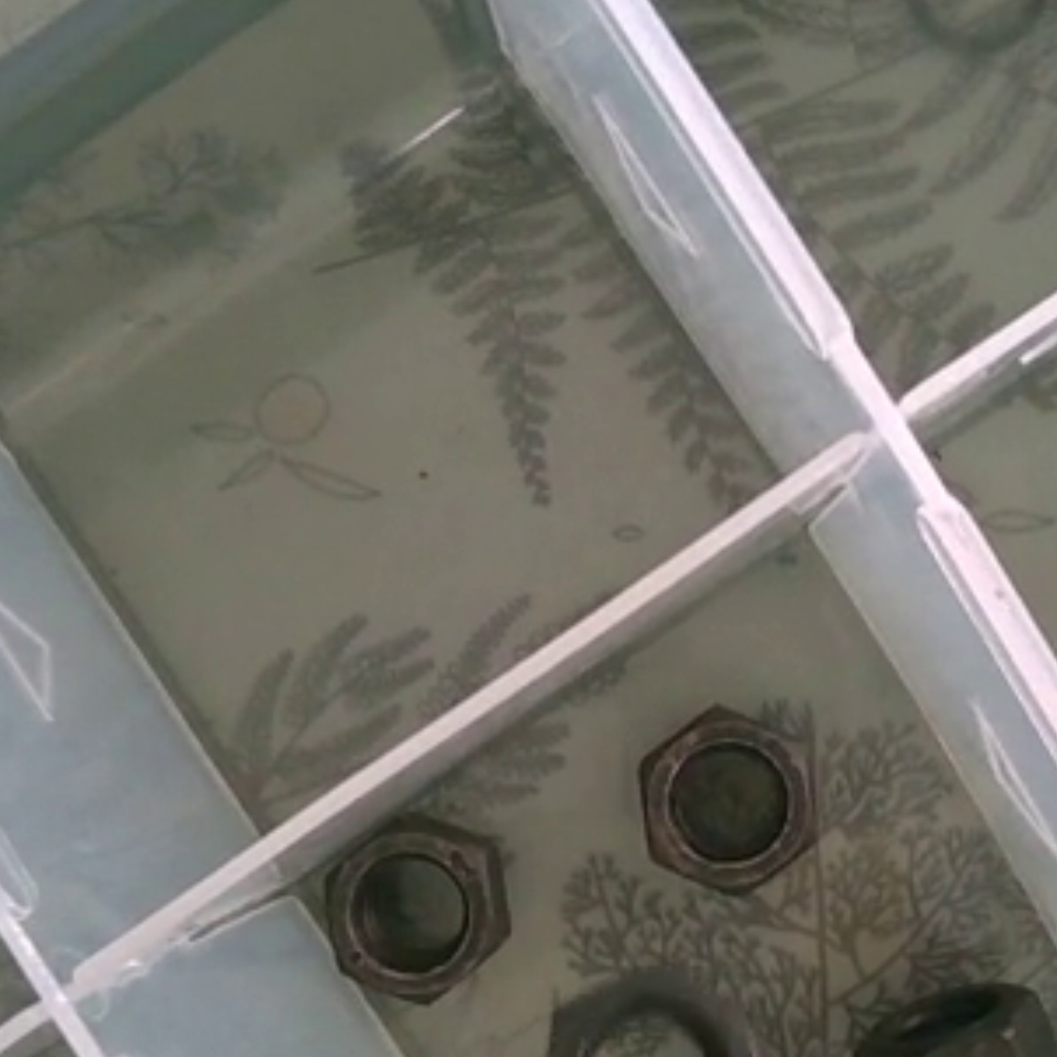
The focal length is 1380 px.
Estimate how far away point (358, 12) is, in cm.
15.7
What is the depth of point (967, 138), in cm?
15.4
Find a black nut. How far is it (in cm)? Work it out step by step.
Location: (418, 894)
Edges: (327, 908), (509, 908)
Apparent size = 509 - 327 = 182 px
Physical size ~ 1.9 cm
Distance = focal length * physical size / apparent size = 1380 * 1.9 / 182 = 14.4 cm
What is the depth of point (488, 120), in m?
0.157
